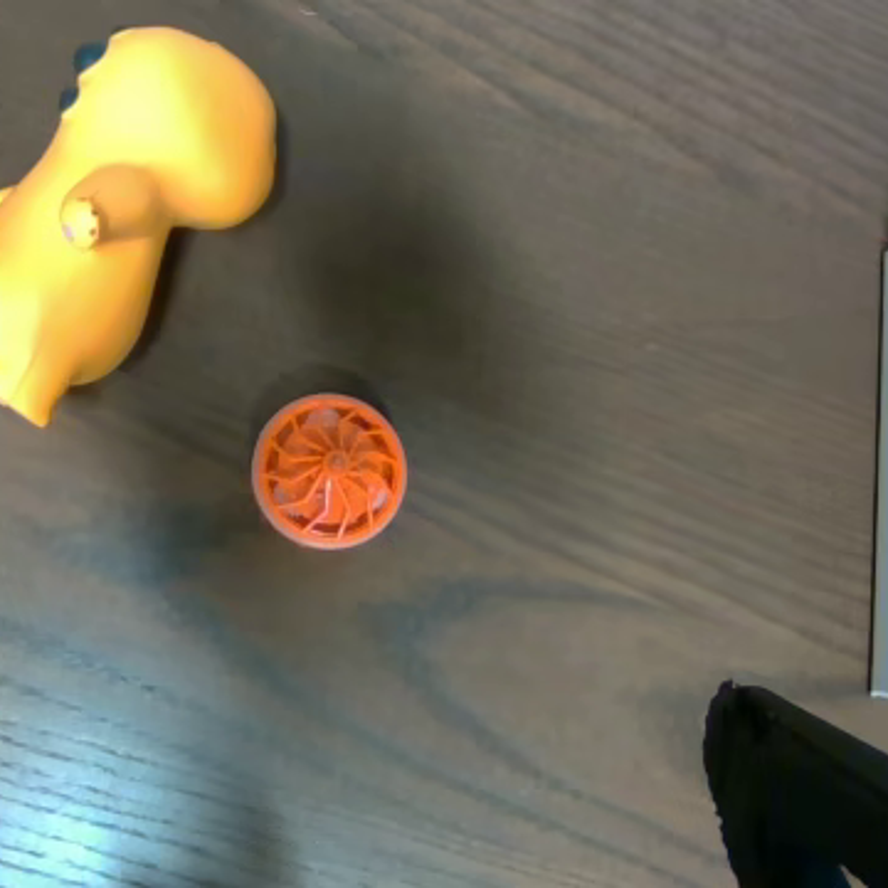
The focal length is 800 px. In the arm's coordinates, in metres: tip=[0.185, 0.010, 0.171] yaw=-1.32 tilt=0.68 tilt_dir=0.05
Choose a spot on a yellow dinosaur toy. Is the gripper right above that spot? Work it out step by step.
Yellow dinosaur toy: pixel (25, 299)
Where the gripper would land: (238, 651)
Error right in the image ~ -0.066 m
Error up in the image ~ 0.098 m
Image right, in the arm's axes = (cos(yaw), sin(yaw)) = (cos(-1.32), sin(-1.32)) = (0.248, -0.969)
Image up, in the arm's axes = (-sin(yaw), cos(yaw)) = (0.969, 0.248)
Move = error right * image right + error up * image up = -0.066 * (0.248, -0.969) + 0.098 * (0.969, 0.248) = (0.079, 0.088) m
Goal = tip + move = (0.185, 0.010) + (0.079, 0.088) = (0.264, 0.098) m
Length of the move = sqrt(0.079**2 + 0.088**2) = 0.118 m
Lined up (within 0.02 m)? 0.118 >= 0.02, so no
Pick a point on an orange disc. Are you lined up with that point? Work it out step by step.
Orange disc: pixel (331, 455)
Where the gripper would land: (238, 651)
Error right in the image ~ 0.027 m
Error up in the image ~ 0.063 m
Image right, in the arm's axes = (cos(yaw), sin(yaw)) = (cos(-1.32), sin(-1.32)) = (0.248, -0.969)
Image up, in the arm's axes = (-sin(yaw), cos(yaw)) = (0.969, 0.248)
Move = error right * image right + error up * image up = 0.027 * (0.248, -0.969) + 0.063 * (0.969, 0.248) = (0.068, -0.011) m
Goal = tip + move = (0.185, 0.010) + (0.068, -0.011) = (0.253, -0.001) m
Length of the move = sqrt(0.068**2 + (-0.011)**2) = 0.069 m
Lined up (within 0.02 m)? 0.069 >= 0.02, so no
